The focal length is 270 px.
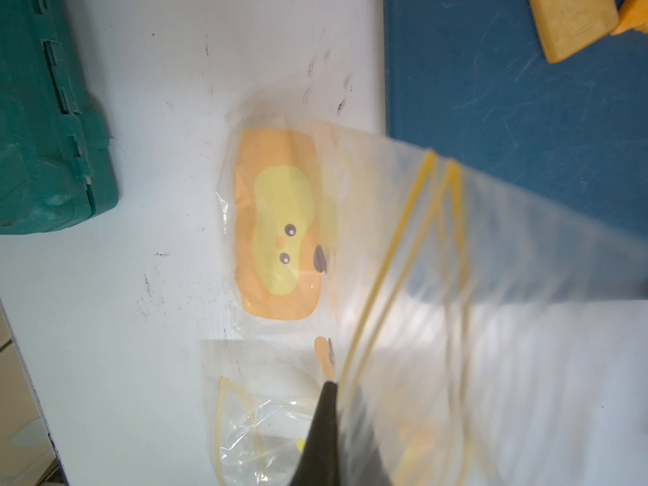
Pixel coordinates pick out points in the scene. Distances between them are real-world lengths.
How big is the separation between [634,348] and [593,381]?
0.131 ft

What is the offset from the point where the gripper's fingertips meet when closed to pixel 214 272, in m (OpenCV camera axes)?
(-0.097, -0.027, 0.138)

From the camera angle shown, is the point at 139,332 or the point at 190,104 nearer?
the point at 190,104

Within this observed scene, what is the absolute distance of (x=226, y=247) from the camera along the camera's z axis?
0.736 ft

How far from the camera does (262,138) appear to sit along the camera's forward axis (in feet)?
0.62

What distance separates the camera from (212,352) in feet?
0.85

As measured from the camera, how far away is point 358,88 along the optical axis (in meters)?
0.18

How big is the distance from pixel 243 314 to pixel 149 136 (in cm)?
14.8

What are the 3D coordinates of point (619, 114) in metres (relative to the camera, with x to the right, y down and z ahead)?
(0.183, -0.075, 0.154)

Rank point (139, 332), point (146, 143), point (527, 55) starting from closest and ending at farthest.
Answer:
point (527, 55), point (146, 143), point (139, 332)

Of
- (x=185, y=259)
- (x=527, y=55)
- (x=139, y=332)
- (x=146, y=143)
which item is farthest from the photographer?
(x=139, y=332)

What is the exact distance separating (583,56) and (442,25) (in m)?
0.09

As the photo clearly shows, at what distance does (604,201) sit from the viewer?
17.0 centimetres

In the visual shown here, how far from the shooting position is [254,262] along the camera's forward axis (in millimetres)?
210

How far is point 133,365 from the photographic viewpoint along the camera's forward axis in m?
0.28

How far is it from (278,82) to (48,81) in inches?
5.18

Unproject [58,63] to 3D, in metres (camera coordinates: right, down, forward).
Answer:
(-0.157, -0.100, 0.171)

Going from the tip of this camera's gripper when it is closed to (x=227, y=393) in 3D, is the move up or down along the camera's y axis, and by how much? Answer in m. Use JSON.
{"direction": "down", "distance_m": 0.087}

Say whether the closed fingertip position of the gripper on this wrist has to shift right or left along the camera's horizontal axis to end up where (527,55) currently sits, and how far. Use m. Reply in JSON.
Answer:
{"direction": "right", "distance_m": 0.116}

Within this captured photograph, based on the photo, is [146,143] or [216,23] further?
[146,143]

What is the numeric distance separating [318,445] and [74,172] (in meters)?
0.21

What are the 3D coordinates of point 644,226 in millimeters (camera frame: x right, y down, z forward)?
(220, -11, 170)

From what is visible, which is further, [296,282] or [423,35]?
[296,282]

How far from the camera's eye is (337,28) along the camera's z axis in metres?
0.17

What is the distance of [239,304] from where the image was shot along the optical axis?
0.782 ft

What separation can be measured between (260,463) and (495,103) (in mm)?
367

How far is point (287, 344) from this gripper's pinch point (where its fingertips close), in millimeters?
158
